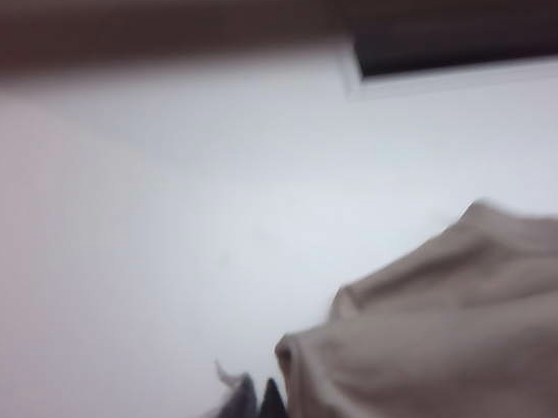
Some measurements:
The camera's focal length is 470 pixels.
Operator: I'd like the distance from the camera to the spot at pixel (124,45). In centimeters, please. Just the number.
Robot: 38.7
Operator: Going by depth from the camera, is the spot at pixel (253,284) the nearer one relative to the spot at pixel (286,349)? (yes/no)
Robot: no
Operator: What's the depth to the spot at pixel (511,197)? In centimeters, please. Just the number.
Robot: 32.5
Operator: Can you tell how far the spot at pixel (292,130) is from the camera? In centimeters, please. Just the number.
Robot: 35.1
